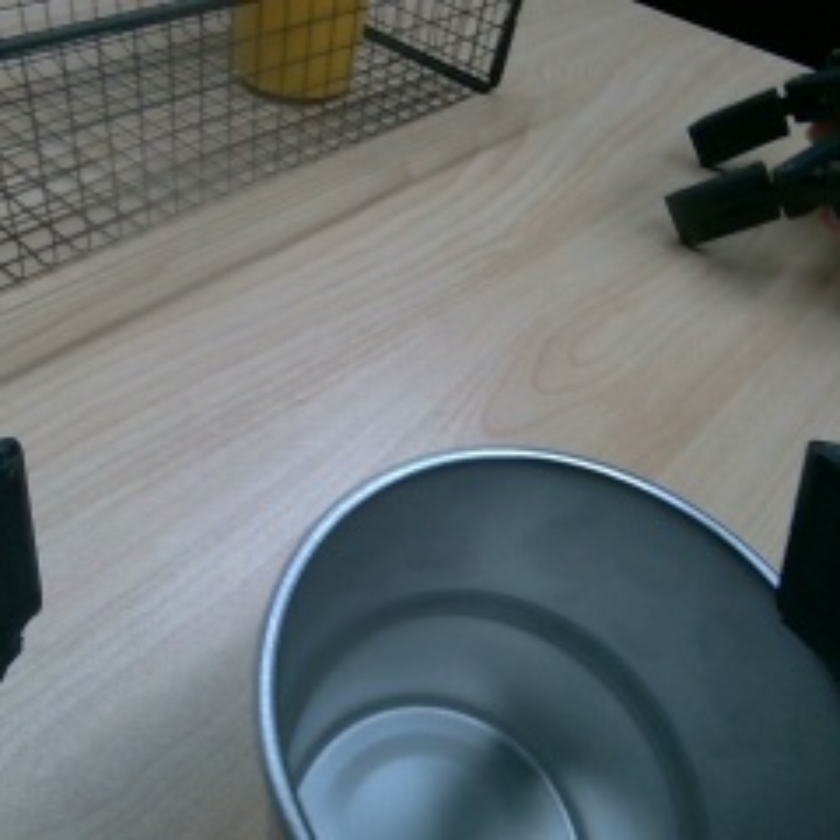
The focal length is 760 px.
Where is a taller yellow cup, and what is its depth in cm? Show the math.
Position in the image: (295, 36)
Endpoints: (236, 50), (355, 50)
Apparent size = 355 - 236 = 119 px
Physical size ≈ 5.8 cm
Distance from the camera = focal length * physical size / apparent size = 760 * 5.8 / 119 = 37.0 cm
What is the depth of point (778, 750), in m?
0.116
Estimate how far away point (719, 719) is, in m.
0.127
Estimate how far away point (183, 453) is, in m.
0.221
